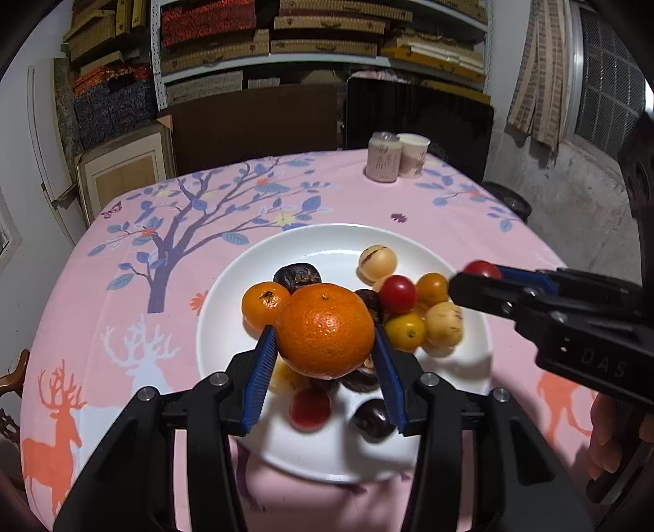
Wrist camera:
Question: If a person carried the white plate near x=229, y=303 to the big orange near x=325, y=330, would they be moving it farther from the camera or closer to the camera?
A: closer
B: farther
Answer: A

Question: Is the big orange near x=325, y=330 less broad than 9.2 cm?
A: Yes
B: No
Answer: A

Question: To reach where the big orange near x=325, y=330 sits, must the smaller mandarin move closer to the camera or farther from the camera?
A: farther
B: closer
Answer: B

